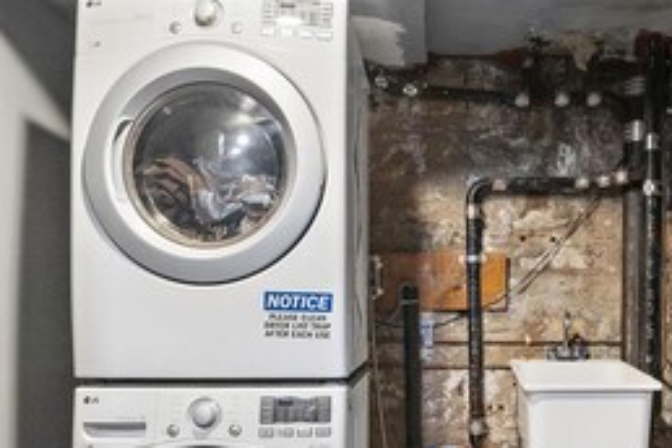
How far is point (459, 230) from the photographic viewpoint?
2.56 metres

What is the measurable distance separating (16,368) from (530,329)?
166cm

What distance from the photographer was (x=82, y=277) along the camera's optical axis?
5.52ft

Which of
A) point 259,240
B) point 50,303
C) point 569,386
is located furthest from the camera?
point 50,303

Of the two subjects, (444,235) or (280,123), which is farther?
(444,235)

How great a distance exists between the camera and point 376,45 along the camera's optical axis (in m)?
2.42

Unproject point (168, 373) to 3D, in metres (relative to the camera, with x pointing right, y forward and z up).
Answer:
(-0.37, 1.64, -0.35)

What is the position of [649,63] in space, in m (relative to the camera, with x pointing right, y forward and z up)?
(1.13, 2.42, 0.57)

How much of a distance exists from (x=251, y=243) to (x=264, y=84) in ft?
1.18

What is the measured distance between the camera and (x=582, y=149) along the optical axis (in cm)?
254

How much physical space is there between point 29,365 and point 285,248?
97 cm

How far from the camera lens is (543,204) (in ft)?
8.36

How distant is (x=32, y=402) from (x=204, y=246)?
2.82 feet

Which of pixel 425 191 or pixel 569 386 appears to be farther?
pixel 425 191

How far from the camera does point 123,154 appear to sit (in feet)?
5.58

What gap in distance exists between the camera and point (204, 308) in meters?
1.64

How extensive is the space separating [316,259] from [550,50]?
1403 millimetres

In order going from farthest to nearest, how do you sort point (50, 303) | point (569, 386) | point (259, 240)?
point (50, 303) → point (569, 386) → point (259, 240)

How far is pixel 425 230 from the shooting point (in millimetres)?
2575

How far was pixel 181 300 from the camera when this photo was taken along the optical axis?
5.41 feet

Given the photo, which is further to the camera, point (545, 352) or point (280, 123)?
point (545, 352)

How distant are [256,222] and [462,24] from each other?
3.57 ft

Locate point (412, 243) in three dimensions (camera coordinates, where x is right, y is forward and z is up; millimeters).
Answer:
(298, 2570, -79)
